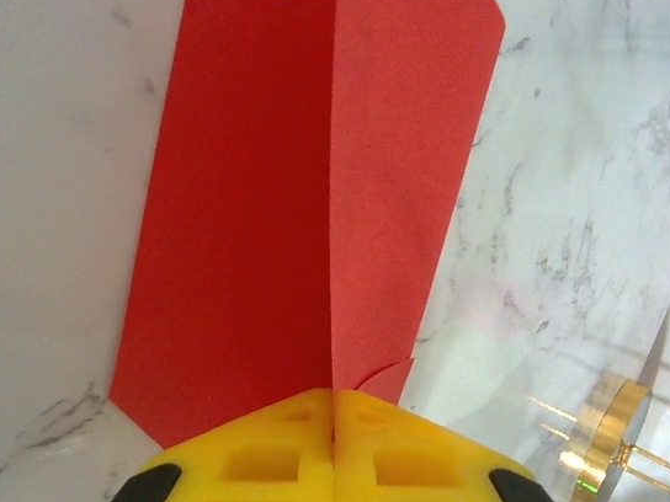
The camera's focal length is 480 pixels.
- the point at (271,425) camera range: 75 millimetres
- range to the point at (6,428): 74 millimetres
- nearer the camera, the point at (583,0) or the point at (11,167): the point at (11,167)
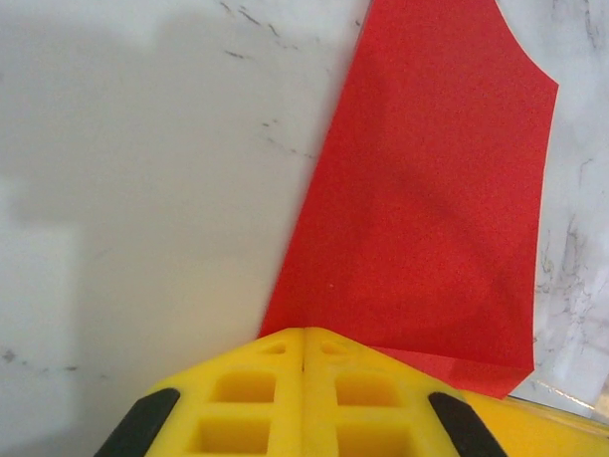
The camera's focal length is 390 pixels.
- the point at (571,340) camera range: 228 millimetres
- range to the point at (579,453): 86 millimetres
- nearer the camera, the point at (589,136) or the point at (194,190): the point at (194,190)
